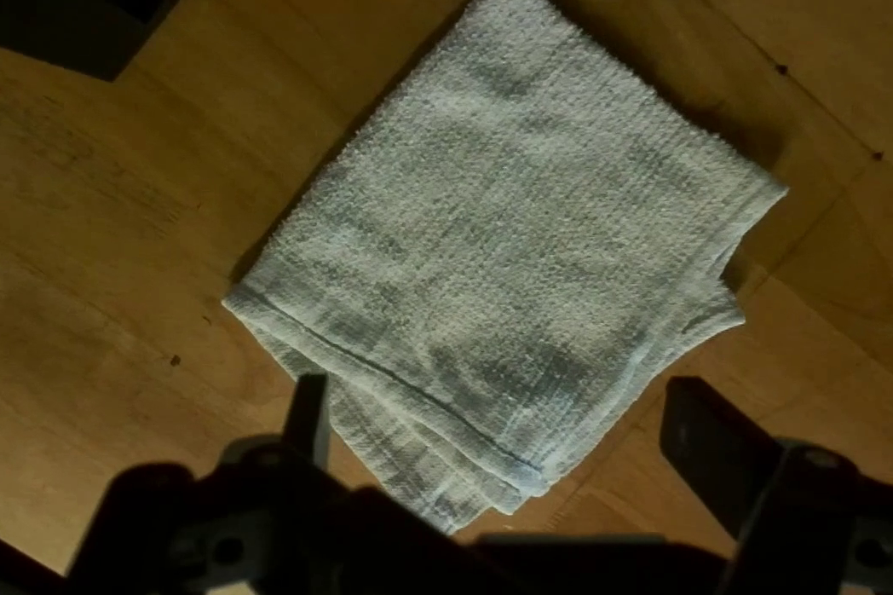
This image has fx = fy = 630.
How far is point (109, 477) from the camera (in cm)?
35.4
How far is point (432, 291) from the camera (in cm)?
31.7
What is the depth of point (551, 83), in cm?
29.7
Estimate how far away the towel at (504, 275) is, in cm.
31.4
